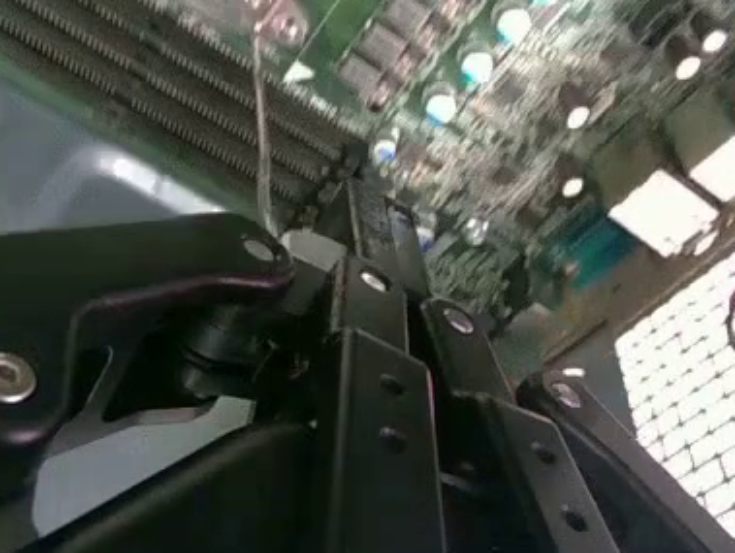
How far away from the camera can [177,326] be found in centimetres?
10.5

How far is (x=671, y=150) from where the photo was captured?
20.3cm

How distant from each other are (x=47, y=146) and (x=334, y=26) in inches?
3.58

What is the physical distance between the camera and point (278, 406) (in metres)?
0.107

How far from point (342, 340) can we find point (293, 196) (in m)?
0.146

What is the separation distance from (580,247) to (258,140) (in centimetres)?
10.3

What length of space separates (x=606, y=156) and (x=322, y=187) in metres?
0.081

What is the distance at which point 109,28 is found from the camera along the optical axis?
0.683ft

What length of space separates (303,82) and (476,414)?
141mm

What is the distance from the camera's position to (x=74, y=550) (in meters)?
0.061

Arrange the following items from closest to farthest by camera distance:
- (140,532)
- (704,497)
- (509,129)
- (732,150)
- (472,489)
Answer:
(140,532)
(472,489)
(704,497)
(732,150)
(509,129)

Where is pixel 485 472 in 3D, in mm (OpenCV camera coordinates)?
(14, 23, 94)

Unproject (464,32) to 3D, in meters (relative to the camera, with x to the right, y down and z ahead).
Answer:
(0.026, -0.065, 0.205)

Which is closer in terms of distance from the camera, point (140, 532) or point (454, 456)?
point (140, 532)

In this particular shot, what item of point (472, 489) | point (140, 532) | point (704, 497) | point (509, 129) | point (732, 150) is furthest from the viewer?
point (509, 129)

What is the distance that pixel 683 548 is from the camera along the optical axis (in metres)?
0.098

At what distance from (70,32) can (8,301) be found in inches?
6.24

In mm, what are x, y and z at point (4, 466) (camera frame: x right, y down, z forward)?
(-32, 17, 65)

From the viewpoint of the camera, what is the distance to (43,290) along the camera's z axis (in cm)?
8.0

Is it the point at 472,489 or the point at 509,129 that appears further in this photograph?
the point at 509,129

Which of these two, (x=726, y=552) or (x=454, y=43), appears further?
(x=454, y=43)

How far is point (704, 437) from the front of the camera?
0.585 ft

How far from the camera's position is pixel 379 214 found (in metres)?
0.150
